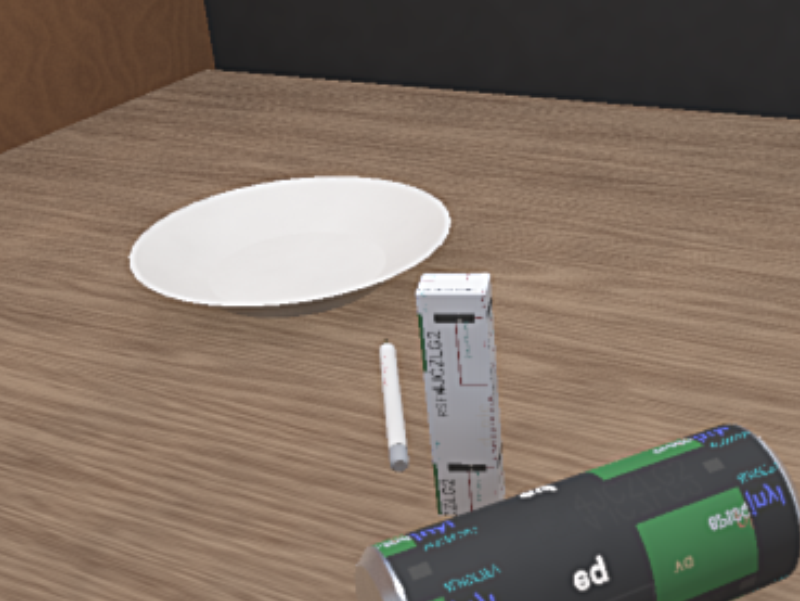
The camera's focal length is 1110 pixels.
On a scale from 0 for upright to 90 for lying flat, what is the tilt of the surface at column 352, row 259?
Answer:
Approx. 90 deg
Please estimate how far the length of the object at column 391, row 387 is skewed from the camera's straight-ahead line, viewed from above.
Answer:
Approx. 1 deg
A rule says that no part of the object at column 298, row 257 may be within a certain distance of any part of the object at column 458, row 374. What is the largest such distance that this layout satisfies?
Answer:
Approx. 13.7cm
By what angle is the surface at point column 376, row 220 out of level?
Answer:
Approx. 30 deg
